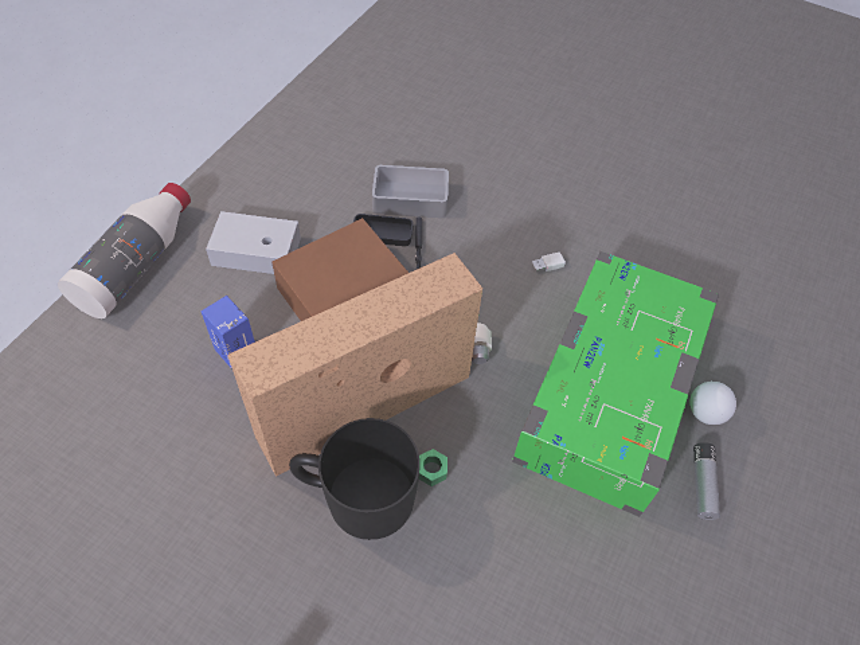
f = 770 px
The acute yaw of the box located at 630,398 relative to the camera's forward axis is 22°.
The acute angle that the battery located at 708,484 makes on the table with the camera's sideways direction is 82°.
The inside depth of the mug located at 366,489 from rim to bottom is 7 cm.
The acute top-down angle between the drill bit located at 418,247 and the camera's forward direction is 3°.
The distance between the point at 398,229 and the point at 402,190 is 6 cm.
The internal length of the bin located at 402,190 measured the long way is 8 cm.
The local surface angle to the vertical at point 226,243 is 89°.
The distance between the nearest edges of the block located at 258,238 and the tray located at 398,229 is 5 cm.
